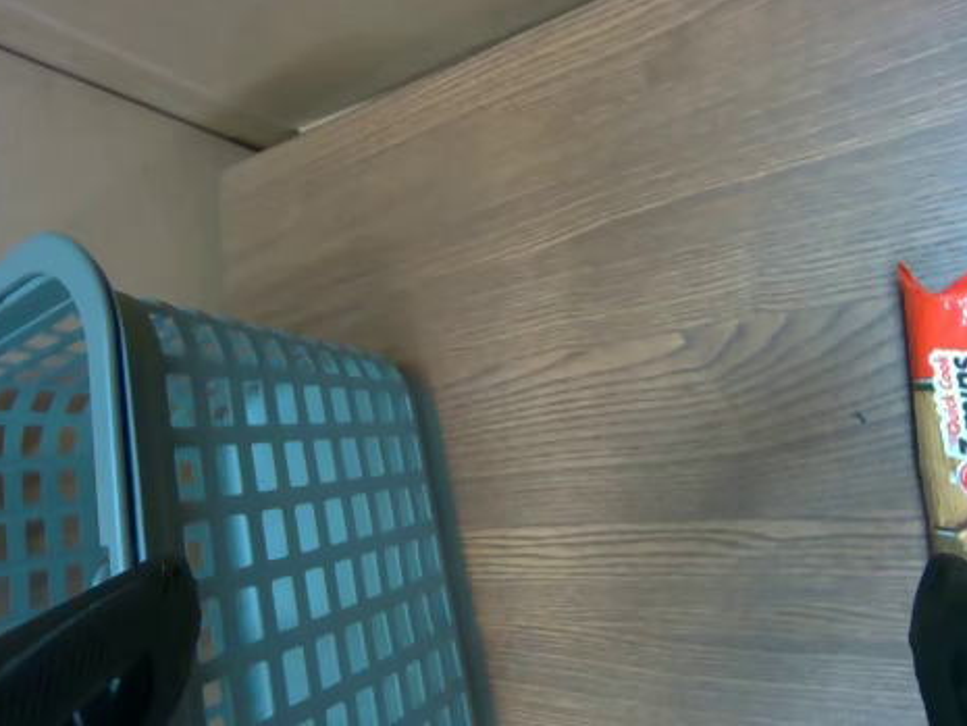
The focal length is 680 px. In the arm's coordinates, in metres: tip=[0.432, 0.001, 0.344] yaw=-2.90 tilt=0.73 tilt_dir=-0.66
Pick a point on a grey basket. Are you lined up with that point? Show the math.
Grey basket: pixel (115, 427)
Going straight down, the gripper lands at: (823, 461)
Offset right in the picture ≈ -0.249 m
Offset up in the picture ≈ 0.018 m
Picture right, in the arm's axes = (cos(yaw), sin(yaw)) = (cos(-2.90), sin(-2.90)) = (-0.971, -0.239)
Picture up, in the arm's axes = (-sin(yaw), cos(yaw)) = (0.239, -0.971)
Move = offset right × picture right + offset up × picture up = -0.249 × (-0.971, -0.239) + 0.018 × (0.239, -0.971) = (0.246, 0.042) m
Goal = tip + move = (0.432, 0.001) + (0.246, 0.042) = (0.678, 0.043) m
Length of the move = √(0.246² + 0.042²) = 0.250 m
Lined up (within 0.02 m)? 0.250 ≥ 0.02, so no
